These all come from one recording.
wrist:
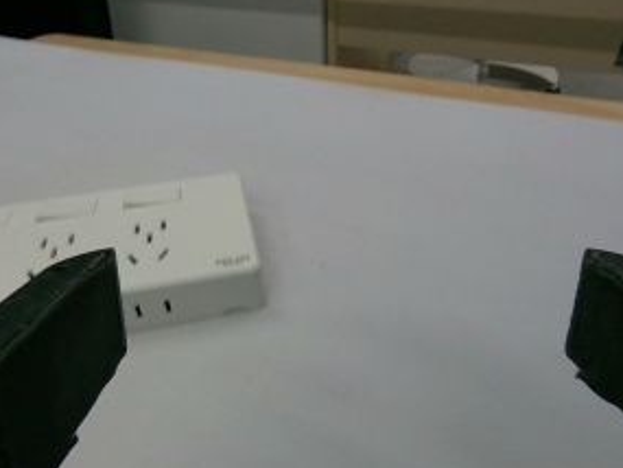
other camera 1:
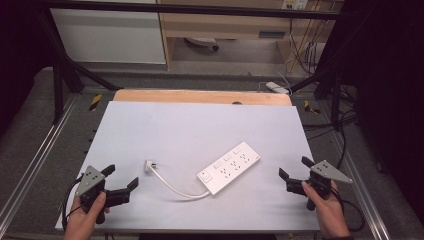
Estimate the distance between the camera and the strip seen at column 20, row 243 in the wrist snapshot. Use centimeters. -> 22.1 cm.
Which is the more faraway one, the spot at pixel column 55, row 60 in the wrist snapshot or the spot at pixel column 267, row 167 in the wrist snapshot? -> The spot at pixel column 55, row 60 in the wrist snapshot.
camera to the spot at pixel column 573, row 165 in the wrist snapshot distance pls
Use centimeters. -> 30.9 cm.
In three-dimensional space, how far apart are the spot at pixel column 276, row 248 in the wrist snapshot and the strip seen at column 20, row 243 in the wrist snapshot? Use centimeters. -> 12.3 cm.
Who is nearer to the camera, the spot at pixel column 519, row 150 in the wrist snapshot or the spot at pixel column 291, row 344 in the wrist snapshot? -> The spot at pixel column 291, row 344 in the wrist snapshot.
